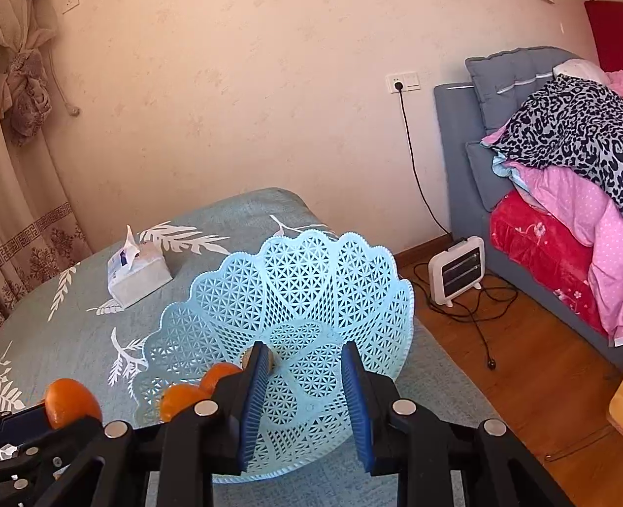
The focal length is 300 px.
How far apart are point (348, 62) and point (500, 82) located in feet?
2.313

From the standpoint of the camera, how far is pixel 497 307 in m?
1.132

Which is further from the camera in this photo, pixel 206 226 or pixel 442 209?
pixel 442 209

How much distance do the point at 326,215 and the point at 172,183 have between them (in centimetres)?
67.3

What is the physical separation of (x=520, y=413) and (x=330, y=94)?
1.388m

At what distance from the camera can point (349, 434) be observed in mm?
120

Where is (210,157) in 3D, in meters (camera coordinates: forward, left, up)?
(1.107, 0.394, 0.382)

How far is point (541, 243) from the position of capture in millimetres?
925

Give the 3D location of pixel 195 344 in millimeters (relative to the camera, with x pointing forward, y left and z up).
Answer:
(251, 105, -82)

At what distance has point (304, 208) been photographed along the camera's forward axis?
0.523 meters

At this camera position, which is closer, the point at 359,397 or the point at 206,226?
the point at 359,397

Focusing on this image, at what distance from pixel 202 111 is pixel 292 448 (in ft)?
3.853

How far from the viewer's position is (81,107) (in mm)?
850

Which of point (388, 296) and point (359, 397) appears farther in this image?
point (388, 296)

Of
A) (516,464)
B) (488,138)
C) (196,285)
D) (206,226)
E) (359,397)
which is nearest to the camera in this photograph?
(516,464)

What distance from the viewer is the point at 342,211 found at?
135.7cm

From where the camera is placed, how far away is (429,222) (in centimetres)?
151.8

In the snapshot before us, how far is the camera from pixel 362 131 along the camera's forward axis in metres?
1.239

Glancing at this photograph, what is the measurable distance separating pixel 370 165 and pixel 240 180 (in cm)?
57.2

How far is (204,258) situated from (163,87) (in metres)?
0.921

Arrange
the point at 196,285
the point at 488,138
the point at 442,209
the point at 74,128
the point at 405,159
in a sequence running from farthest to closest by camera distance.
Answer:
1. the point at 442,209
2. the point at 405,159
3. the point at 488,138
4. the point at 74,128
5. the point at 196,285

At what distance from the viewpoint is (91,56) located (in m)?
0.776

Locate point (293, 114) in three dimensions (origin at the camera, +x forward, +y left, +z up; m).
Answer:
(1.135, 0.069, 0.563)
